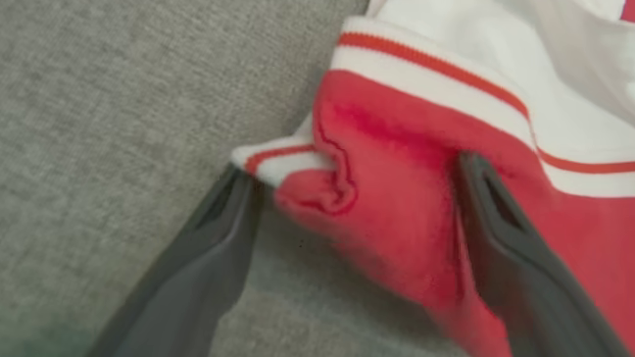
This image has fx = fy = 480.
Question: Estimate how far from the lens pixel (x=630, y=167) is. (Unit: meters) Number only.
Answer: 0.152

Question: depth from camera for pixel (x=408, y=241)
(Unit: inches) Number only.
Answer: 3.8

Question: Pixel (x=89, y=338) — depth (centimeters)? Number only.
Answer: 8.4

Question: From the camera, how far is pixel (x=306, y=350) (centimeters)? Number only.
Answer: 10.2

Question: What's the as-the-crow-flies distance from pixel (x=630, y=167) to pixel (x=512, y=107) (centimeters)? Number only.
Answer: 7.1

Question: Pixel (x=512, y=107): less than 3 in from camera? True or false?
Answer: False

